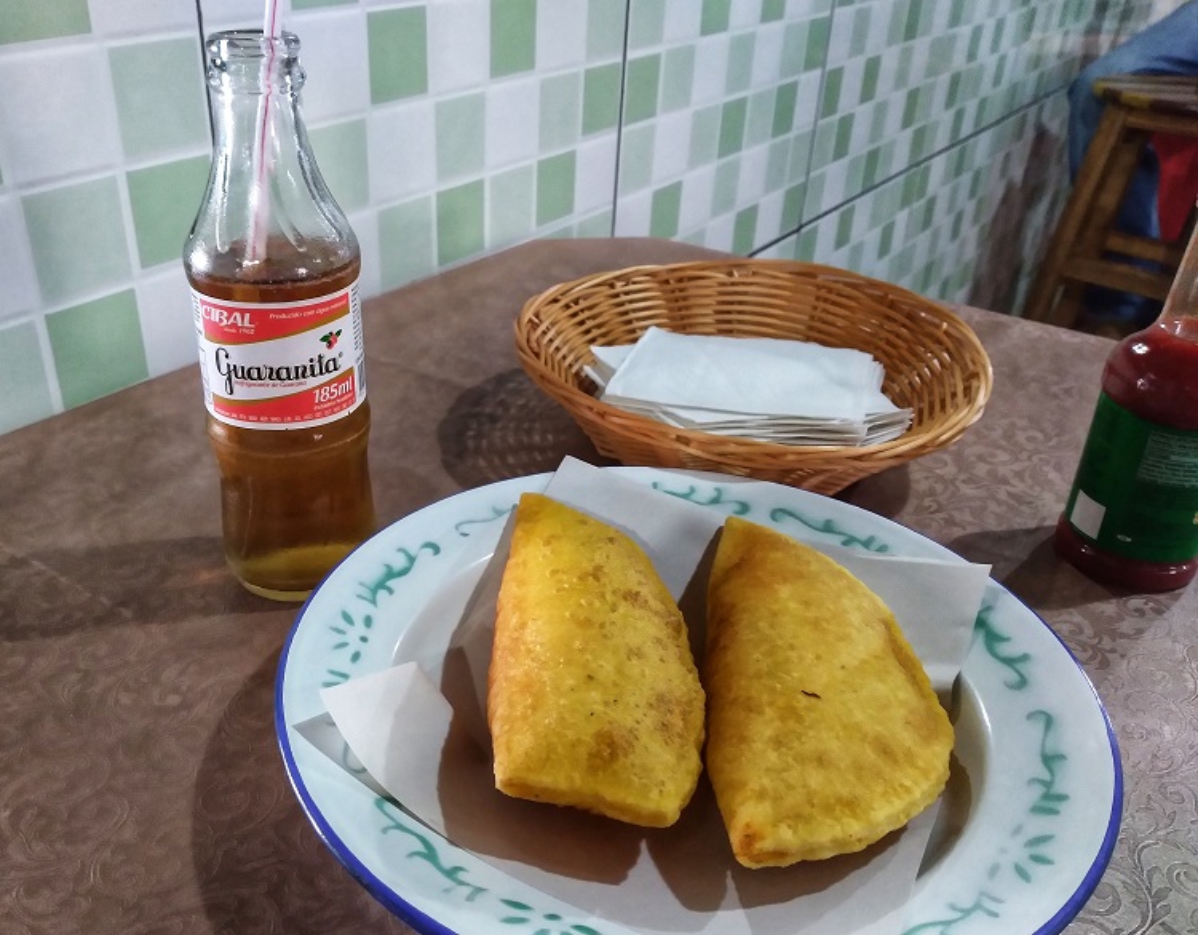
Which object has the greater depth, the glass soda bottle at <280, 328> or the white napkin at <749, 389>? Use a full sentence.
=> Of the pair the glass soda bottle at <280, 328> and the white napkin at <749, 389>, the one farther out is the white napkin.
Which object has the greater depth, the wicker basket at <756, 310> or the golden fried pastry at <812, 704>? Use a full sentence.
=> Of the pair the wicker basket at <756, 310> and the golden fried pastry at <812, 704>, the one farther out is the wicker basket.
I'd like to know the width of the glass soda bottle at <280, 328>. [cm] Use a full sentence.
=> To grasp the glass soda bottle at <280, 328>, the gripper must open about 4.8 centimetres.
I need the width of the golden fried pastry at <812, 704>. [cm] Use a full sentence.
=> The breadth of the golden fried pastry at <812, 704> is about 6.3 centimetres.
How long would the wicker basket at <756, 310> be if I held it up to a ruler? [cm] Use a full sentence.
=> The estimated length of the wicker basket at <756, 310> is 19.4 centimetres.
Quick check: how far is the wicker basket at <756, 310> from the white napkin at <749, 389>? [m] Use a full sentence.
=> distance from the wicker basket at <756, 310> to the white napkin at <749, 389> is roughly 0.095 metres
